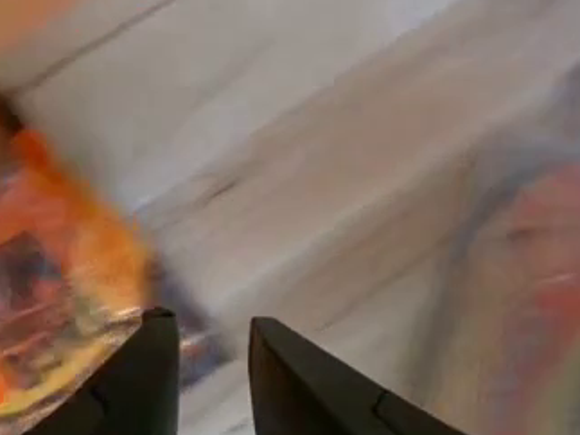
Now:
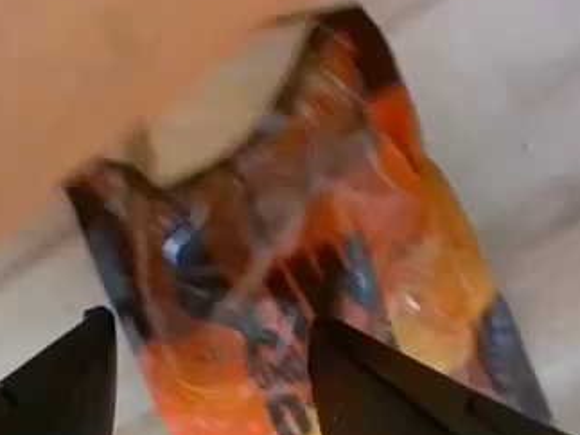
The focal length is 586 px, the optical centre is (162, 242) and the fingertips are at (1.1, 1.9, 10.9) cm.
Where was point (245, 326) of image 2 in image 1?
out of view
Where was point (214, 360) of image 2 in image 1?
out of view
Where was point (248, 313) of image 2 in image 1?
out of view
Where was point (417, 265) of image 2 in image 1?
[79, 245]
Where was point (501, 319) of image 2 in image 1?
[161, 268]
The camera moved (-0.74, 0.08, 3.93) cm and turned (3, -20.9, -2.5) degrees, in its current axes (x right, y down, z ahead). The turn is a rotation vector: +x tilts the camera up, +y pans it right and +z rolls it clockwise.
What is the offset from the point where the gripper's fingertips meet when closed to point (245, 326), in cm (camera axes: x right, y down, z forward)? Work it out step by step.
Same point in image 1: out of view, so can't triangulate
Estimated depth ≈ 11.7 cm
Right of the camera = (x - centre x) * depth / focal length = (245 - 162) * 11.7 / 586 = 1.7 cm
Down from the camera = (y - centre y) * depth / focal length = (326 - 242) * 11.7 / 586 = 1.7 cm
From the fingertips = (right, down, depth) - fingertips = (1.7, 1.7, 11.7) - (1.1, 1.9, 10.9) = (0.6, -0.2, 0.8) cm
Between the fingers? maybe
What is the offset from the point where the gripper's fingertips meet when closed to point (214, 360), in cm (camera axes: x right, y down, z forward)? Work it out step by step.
Same point in image 1: out of view, so can't triangulate
Estimated depth ≈ 11.9 cm
Right of the camera = (x - centre x) * depth / focal length = (214 - 162) * 11.9 / 586 = 1.1 cm
Down from the camera = (y - centre y) * depth / focal length = (360 - 242) * 11.9 / 586 = 2.4 cm
From the fingertips = (right, down, depth) - fingertips = (1.1, 2.4, 11.9) - (1.1, 1.9, 10.9) = (0.0, 0.5, 1.0) cm
Between the fingers? maybe
